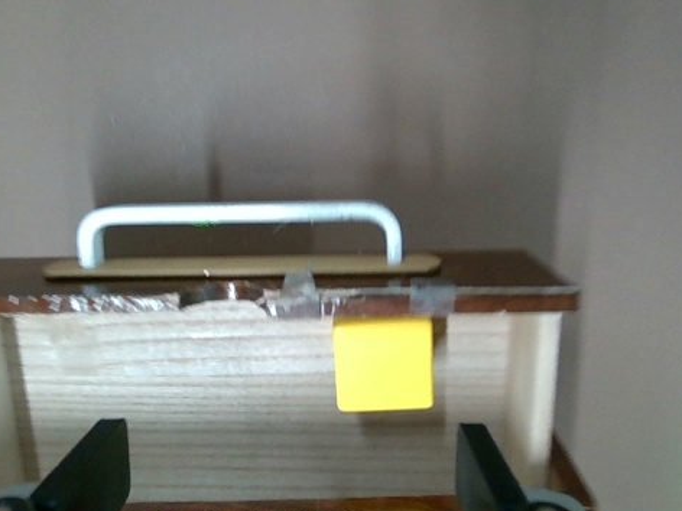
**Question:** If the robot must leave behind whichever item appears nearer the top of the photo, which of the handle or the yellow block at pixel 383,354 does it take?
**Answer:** The yellow block

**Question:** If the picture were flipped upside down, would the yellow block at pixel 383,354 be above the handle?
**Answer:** Yes

